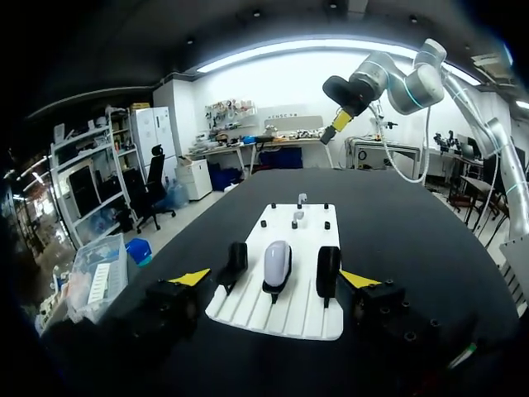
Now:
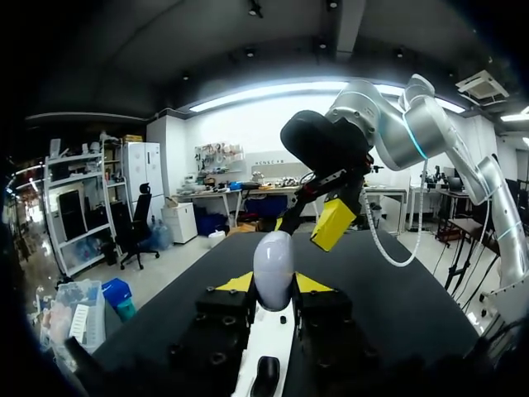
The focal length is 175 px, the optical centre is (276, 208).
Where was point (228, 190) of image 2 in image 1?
[242, 144]
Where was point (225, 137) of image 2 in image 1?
[235, 95]
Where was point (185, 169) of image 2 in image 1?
[196, 129]
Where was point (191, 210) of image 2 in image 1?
[205, 166]
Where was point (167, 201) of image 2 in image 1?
[180, 160]
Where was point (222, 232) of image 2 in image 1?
[238, 185]
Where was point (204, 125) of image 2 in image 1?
[213, 84]
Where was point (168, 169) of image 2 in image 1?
[178, 130]
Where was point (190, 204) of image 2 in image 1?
[204, 161]
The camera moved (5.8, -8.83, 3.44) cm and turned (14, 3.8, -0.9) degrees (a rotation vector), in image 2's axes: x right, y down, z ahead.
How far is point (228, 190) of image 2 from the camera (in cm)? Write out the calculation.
Match in image 1: (242, 144)
Lens distortion: small
Corrected for the turn = (242, 144) rotated by (-14, -3.8, 0.9) degrees = (233, 188)
Disparity in x = 233 - 228 = 5 px, too small to triangulate
Depth by eye ≈ 280.3 cm
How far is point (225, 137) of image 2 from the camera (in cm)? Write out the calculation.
Match in image 1: (235, 95)
Lens distortion: too large to triangulate
Depth by eye ≈ 324.1 cm
